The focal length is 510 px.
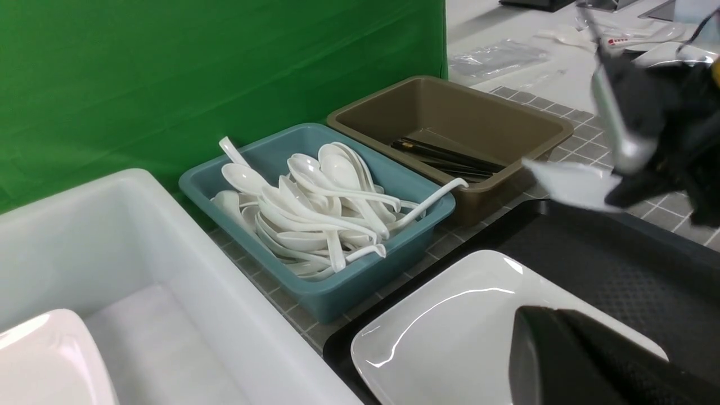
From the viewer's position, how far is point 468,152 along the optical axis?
832mm

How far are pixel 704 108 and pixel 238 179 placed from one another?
51.6 cm

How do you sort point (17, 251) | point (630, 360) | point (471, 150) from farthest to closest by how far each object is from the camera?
1. point (471, 150)
2. point (17, 251)
3. point (630, 360)

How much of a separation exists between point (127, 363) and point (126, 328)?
0.051 meters

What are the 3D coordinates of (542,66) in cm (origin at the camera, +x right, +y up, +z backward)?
(38.6, 30.5, -109.2)

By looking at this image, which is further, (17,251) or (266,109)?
(266,109)

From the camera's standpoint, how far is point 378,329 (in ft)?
1.738

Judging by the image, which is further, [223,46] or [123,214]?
[223,46]

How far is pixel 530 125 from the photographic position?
2.436 ft

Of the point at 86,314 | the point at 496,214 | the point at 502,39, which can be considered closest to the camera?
the point at 86,314

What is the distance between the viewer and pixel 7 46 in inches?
19.33

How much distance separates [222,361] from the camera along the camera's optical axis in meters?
0.526

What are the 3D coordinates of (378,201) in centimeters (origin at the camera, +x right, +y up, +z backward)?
(2.0, 0.9, -59.7)

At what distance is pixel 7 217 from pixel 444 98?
2.060ft

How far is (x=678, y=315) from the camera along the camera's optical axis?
0.537m

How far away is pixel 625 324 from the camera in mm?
532

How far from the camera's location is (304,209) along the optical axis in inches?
23.33

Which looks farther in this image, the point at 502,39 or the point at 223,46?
the point at 502,39

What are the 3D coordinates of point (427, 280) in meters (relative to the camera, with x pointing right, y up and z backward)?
(0.076, -0.084, -0.598)

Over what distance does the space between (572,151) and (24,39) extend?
0.740 meters

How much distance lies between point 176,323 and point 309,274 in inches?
6.34

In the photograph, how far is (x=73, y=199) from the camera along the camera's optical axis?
53.9cm

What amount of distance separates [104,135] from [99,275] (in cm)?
16.1
